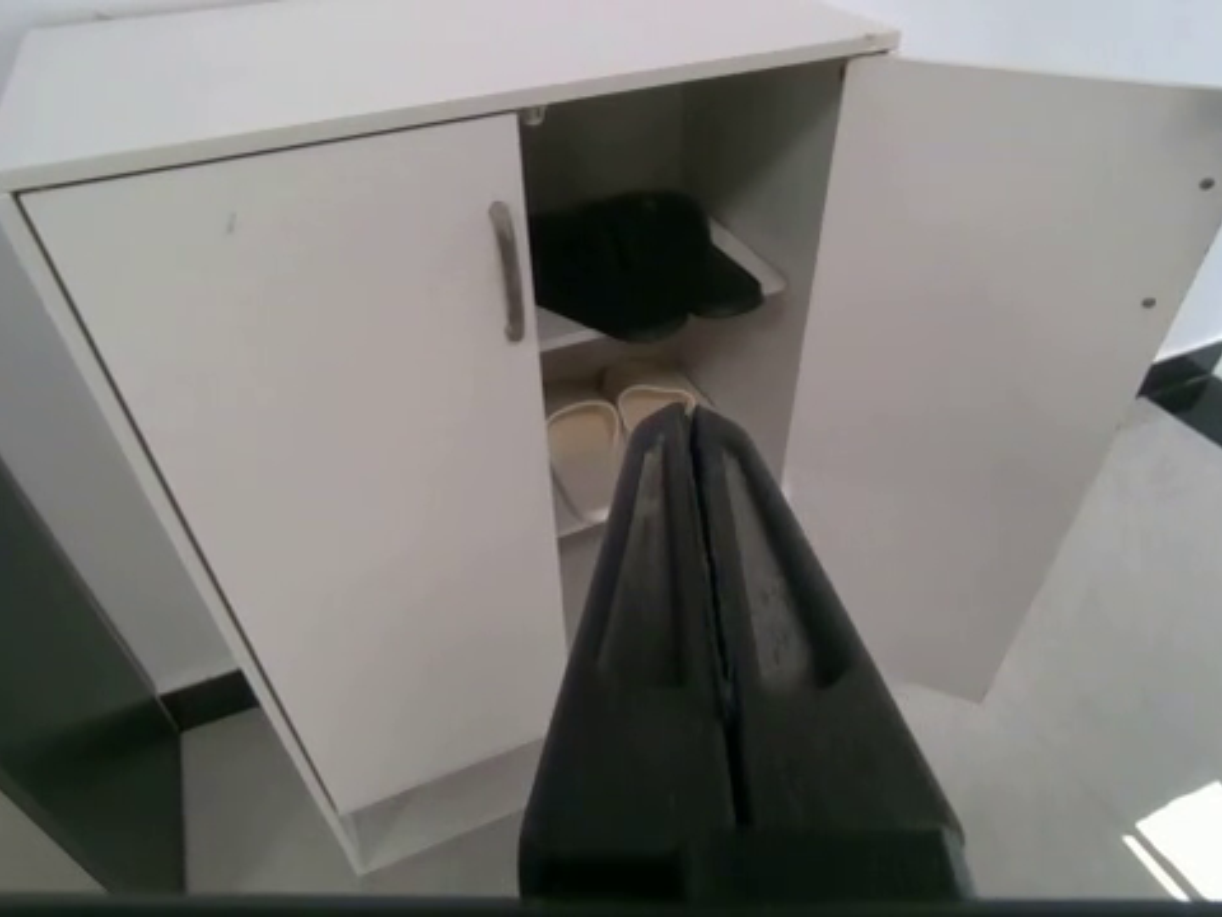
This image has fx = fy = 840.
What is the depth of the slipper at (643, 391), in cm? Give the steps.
Real span ≈ 8.3 cm
Edges: (614, 401), (686, 378)
Span in pixels = √((686 - 614)² + (401 - 378)²) = 76 px
Distance from the camera = focal length · real span / span in pixels = 840 · 8.3 / 76 = 91.7 cm
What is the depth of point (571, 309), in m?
0.644
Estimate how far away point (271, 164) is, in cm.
40.9
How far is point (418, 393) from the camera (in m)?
0.526
